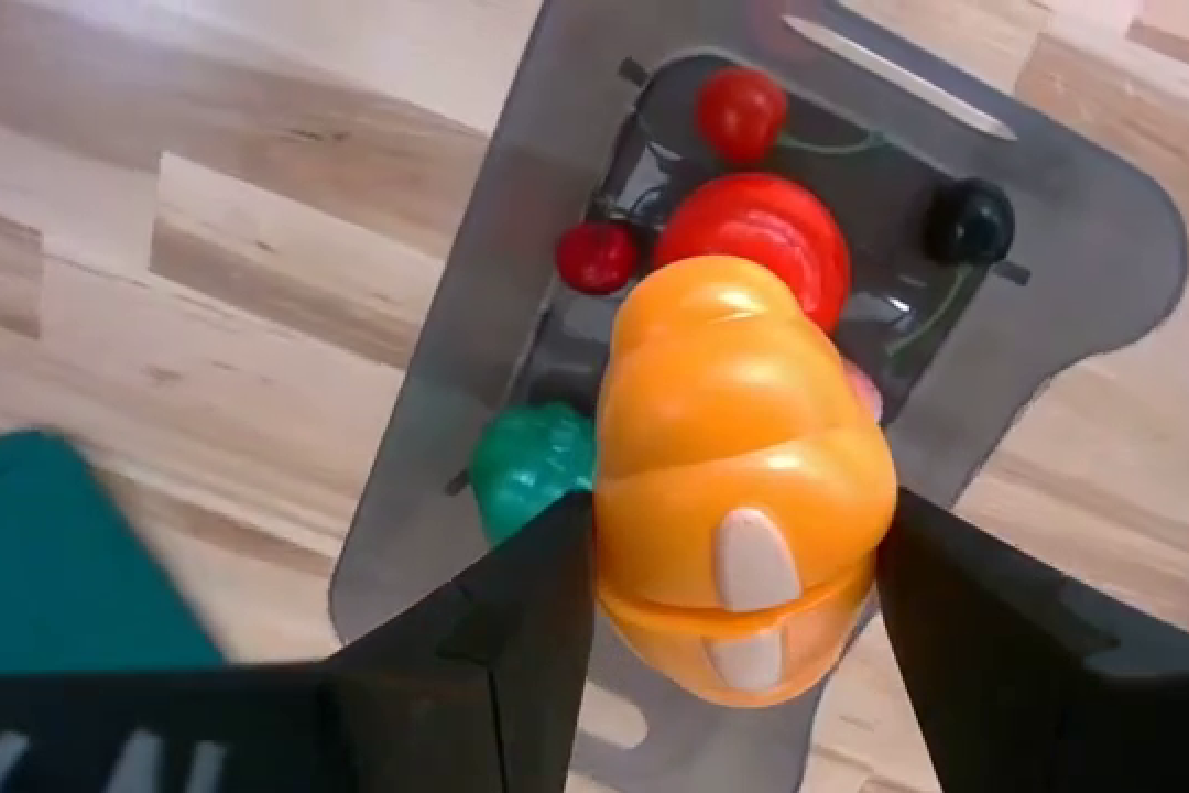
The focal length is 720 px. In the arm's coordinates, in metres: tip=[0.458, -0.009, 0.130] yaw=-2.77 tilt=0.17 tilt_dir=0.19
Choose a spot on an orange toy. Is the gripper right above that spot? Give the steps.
Orange toy: at (747, 476)
Where the gripper would land: (747, 521)
Error right in the image ≈ 0.001 m
Error up in the image ≈ 0.016 m
Image right, in the arm's axes = (cos(yaw), sin(yaw)) = (cos(-2.77), sin(-2.77)) = (-0.932, -0.363)
Image up, in the arm's axes = (-sin(yaw), cos(yaw)) = (0.363, -0.932)
Move = error right × image right + error up × image up = 0.001 × (-0.932, -0.363) + 0.016 × (0.363, -0.932) = (0.005, -0.015) m
Goal = tip + move = (0.458, -0.009) + (0.005, -0.015) = (0.463, -0.024) m
Length of the move = √(0.005² + (-0.015)²) = 0.016 m
Lined up (within 0.02 m)? 0.016 < 0.02, so yes
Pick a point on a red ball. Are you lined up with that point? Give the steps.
Red ball: at (597, 250)
Where the gripper would land: (747, 521)
Error right in the image ≈ -0.054 m
Error up in the image ≈ 0.026 m
Image right, in the arm's axes = (cos(yaw), sin(yaw)) = (cos(-2.77), sin(-2.77)) = (-0.932, -0.363)
Image up, in the arm's axes = (-sin(yaw), cos(yaw)) = (0.363, -0.932)
Move = error right × image right + error up × image up = -0.054 × (-0.932, -0.363) + 0.026 × (0.363, -0.932) = (0.060, -0.005) m
Goal = tip + move = (0.458, -0.009) + (0.060, -0.005) = (0.518, -0.014) m
Length of the move = √(0.060² + (-0.005)²) = 0.060 m
Lined up (within 0.02 m)? 0.060 ≥ 0.02, so no
